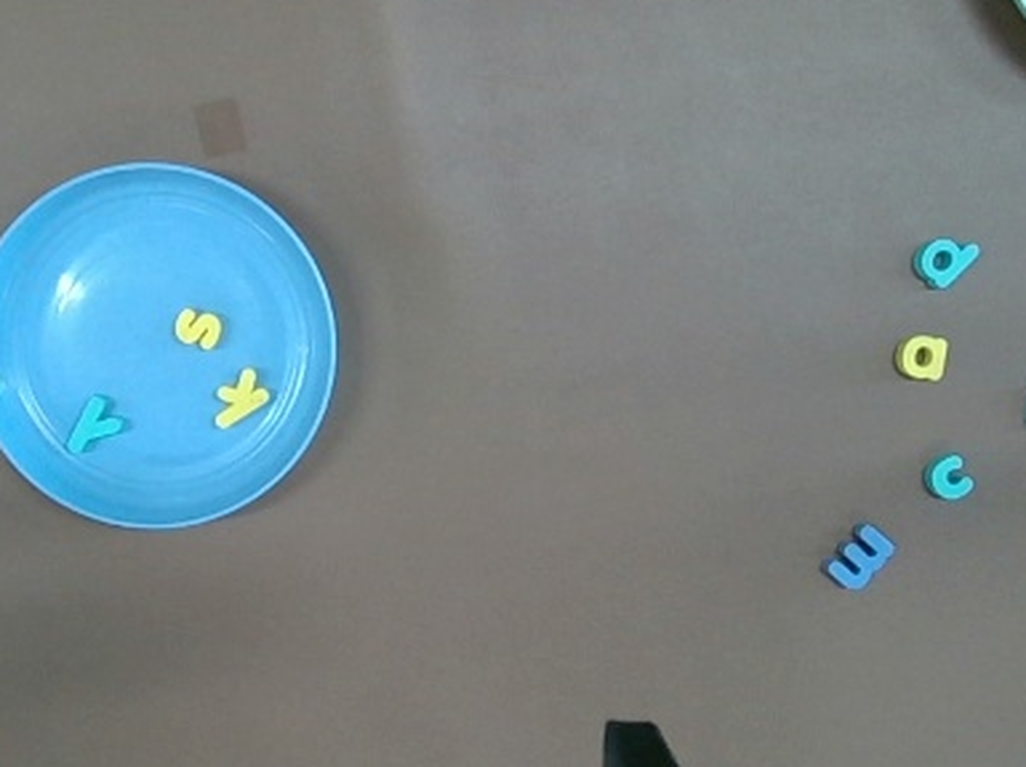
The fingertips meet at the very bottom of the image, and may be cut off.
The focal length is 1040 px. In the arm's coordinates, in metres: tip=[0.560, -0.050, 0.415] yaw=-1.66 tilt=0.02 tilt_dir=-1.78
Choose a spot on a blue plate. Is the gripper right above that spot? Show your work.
Blue plate: at (137, 262)
Spot straight below the gripper: (339, 398)
Error right in the image ≈ -0.109 m
Error up in the image ≈ 0.079 m
Image right, in the arm's axes = (cos(yaw), sin(yaw)) = (cos(-1.66), sin(-1.66)) = (-0.089, -0.996)
Image up, in the arm's axes = (-sin(yaw), cos(yaw)) = (0.996, -0.089)
Move = error right × image right + error up × image up = -0.109 × (-0.089, -0.996) + 0.079 × (0.996, -0.089) = (0.088, 0.102) m
Target = tip + move = (0.560, -0.050) + (0.088, 0.102) = (0.648, 0.052) m
Length of the move = √(0.088² + 0.102²) = 0.135 m
Lined up (within 0.02 m)? 0.135 ≥ 0.02, so no
